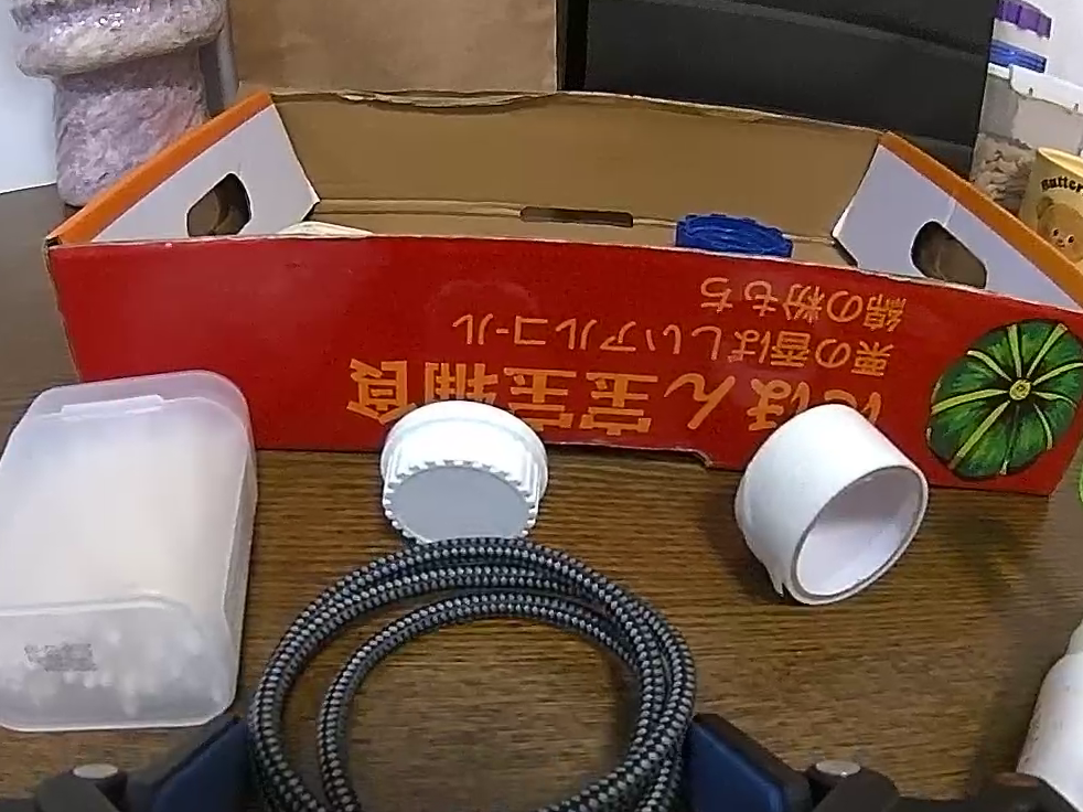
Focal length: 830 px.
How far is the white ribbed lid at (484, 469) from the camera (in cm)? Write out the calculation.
Real span: about 3.9 cm
Edge pixels: (381, 475), (547, 466)
Span in pixels = sqrt((547 - 381)^2 + (475 - 466)^2) = 166 px
Distance from the camera = focal length * real span / span in pixels = 830 * 3.9 / 166 = 19.5 cm
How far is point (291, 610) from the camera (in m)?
0.19
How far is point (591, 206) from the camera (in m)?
0.40
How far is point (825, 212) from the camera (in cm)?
39.0
